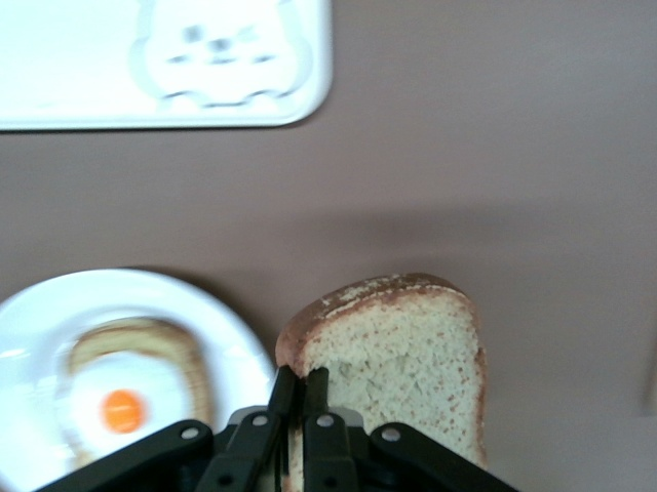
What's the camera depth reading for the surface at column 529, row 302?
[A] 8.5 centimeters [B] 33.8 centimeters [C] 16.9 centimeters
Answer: B
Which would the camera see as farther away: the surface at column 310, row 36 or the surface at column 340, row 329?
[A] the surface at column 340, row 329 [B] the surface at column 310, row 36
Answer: B
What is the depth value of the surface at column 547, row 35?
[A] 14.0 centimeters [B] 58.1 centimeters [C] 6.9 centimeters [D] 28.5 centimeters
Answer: D
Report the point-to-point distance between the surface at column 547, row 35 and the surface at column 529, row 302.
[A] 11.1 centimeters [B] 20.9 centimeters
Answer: B
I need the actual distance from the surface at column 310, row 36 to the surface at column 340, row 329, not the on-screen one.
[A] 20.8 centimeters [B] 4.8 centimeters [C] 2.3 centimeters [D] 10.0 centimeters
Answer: A
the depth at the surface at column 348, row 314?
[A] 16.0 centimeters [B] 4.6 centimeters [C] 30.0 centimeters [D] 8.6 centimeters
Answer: A
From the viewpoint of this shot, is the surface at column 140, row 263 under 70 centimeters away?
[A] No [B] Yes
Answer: B
